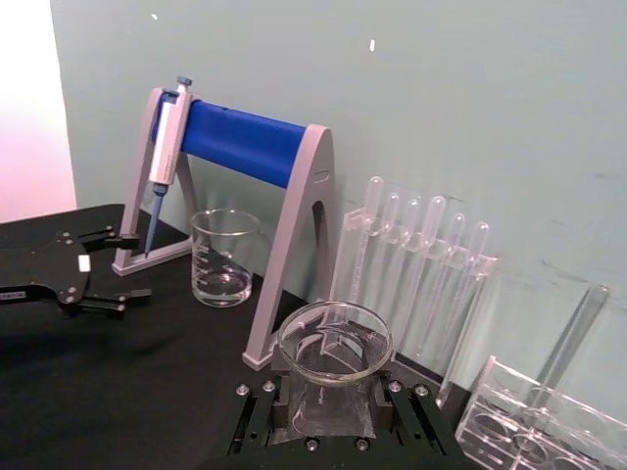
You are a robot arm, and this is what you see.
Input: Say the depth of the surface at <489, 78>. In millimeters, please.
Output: Looks like 362 mm.
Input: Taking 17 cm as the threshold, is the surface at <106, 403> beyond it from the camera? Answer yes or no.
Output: Yes.
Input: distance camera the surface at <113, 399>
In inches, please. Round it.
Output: Close to 15 in.
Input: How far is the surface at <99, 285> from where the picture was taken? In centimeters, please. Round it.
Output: Somewhere near 55 cm.
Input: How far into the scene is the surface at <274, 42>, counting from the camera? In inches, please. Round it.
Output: The camera is 20 in from the surface at <274, 42>.
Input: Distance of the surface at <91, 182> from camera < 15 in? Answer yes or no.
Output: No.
